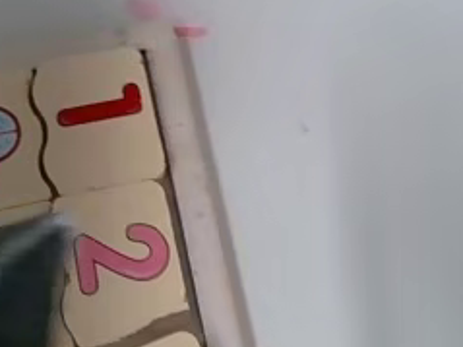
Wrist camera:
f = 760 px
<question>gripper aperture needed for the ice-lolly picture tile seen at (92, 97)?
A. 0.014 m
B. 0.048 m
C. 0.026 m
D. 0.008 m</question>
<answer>C.</answer>
